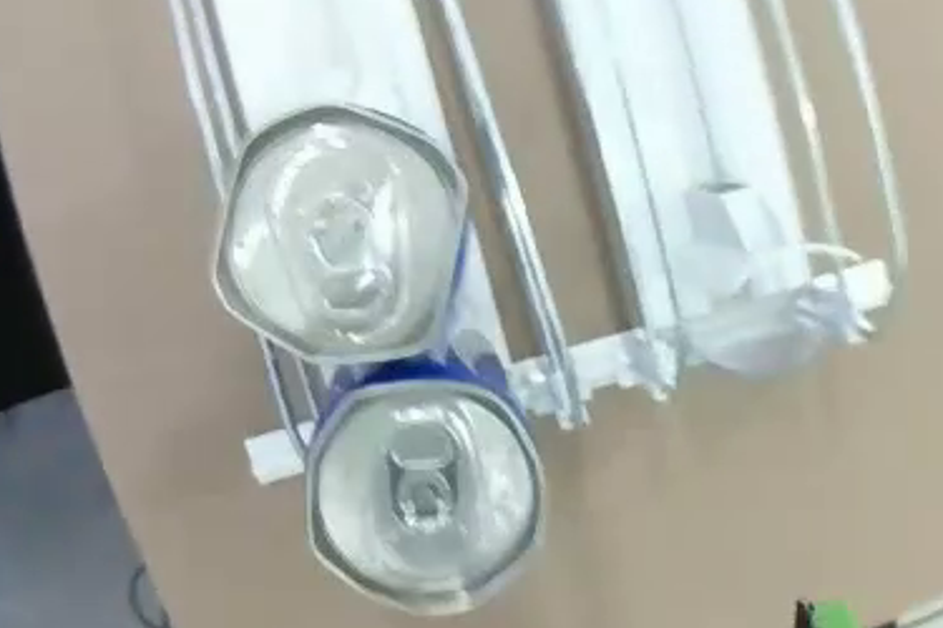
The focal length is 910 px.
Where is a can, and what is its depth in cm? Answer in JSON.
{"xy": [340, 242], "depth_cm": 17.3}
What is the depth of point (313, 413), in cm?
32.2
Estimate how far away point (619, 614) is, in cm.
35.7
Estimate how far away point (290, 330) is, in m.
0.17
